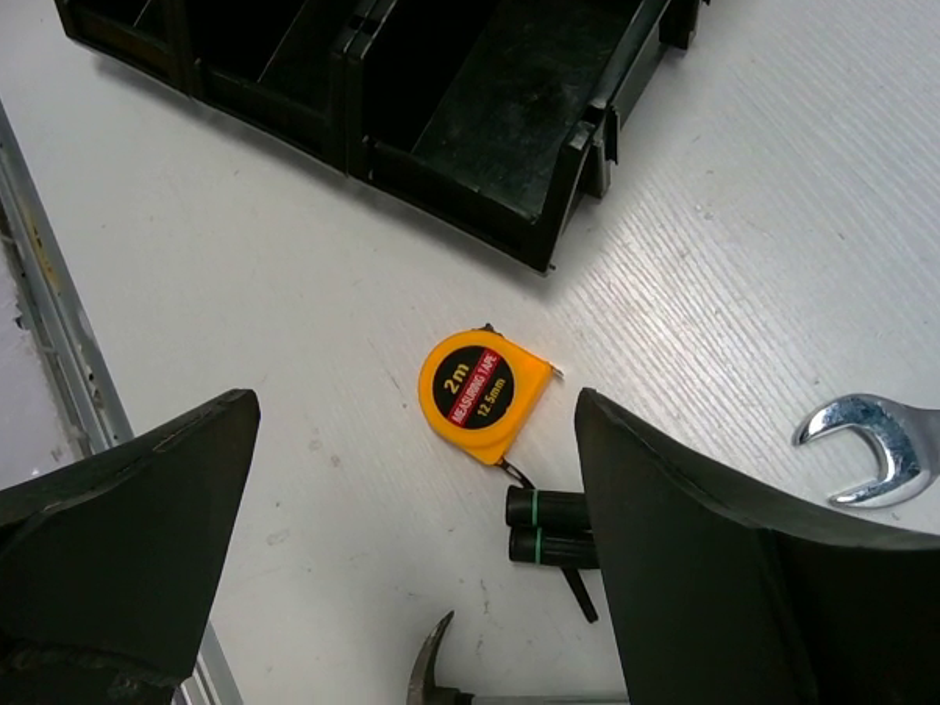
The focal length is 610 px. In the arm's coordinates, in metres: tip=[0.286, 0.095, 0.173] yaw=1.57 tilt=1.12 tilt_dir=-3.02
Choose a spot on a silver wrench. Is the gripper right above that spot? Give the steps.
Silver wrench: pixel (901, 452)
Where the gripper would land: (506, 439)
Gap right in the image ≈ 0.165 m
Gap up in the image ≈ -0.007 m
Image right, in the arm's axes = (cos(yaw), sin(yaw)) = (cos(1.57), sin(1.57)) = (0.001, 1.000)
Image up, in the arm's axes = (-sin(yaw), cos(yaw)) = (-1.000, 0.001)
Move = gap right * image right + gap up * image up = 0.165 * (0.001, 1.000) + (-0.007) * (-1.000, 0.001) = (0.007, 0.165) m
New position = tip + move = (0.286, 0.095) + (0.007, 0.165) = (0.293, 0.260) m
Distance to move = sqrt(0.007^2 + 0.165^2) = 0.165 m
Lined up (within 0.02 m)? 0.165 >= 0.02, so no
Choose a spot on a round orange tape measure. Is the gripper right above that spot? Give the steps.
Round orange tape measure: pixel (486, 394)
Where the gripper would land: (506, 439)
Gap right in the image ≈ -0.009 m
Gap up in the image ≈ 0.021 m
Image right, in the arm's axes = (cos(yaw), sin(yaw)) = (cos(1.57), sin(1.57)) = (0.001, 1.000)
Image up, in the arm's axes = (-sin(yaw), cos(yaw)) = (-1.000, 0.001)
Move = gap right * image right + gap up * image up = -0.009 * (0.001, 1.000) + 0.021 * (-1.000, 0.001) = (-0.021, -0.009) m
New position = tip + move = (0.286, 0.095) + (-0.021, -0.009) = (0.265, 0.086) m
Distance to move = sqrt((-0.021)^2 + (-0.009)^2) = 0.023 m
Lined up (within 0.02 m)? 0.023 >= 0.02, so no
